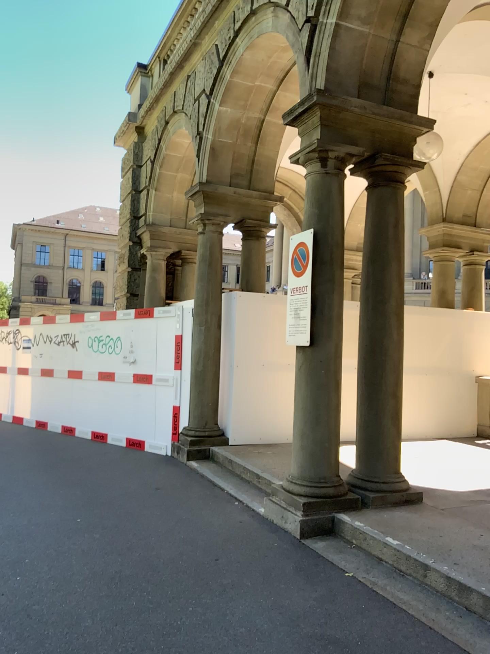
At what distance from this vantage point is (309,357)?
4773 mm

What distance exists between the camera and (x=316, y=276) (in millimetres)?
4770

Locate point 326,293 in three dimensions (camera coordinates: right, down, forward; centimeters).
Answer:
(70, -27, 473)

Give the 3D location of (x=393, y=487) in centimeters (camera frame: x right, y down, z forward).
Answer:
(132, 146, 491)

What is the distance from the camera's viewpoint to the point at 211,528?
4.53 meters

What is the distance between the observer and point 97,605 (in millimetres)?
3221

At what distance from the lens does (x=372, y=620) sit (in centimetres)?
310

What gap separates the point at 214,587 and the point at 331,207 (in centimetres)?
313

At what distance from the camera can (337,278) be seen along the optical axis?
4.75 meters

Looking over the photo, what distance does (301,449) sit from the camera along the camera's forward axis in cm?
481

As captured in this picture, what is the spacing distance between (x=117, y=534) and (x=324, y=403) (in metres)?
2.01

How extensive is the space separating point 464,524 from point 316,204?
292cm

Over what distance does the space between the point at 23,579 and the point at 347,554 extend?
225cm

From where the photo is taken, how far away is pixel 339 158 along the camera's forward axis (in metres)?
4.84

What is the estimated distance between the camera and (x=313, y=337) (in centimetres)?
475

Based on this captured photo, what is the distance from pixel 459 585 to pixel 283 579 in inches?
43.1

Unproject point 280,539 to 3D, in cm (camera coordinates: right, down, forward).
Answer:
(27, 169, 432)
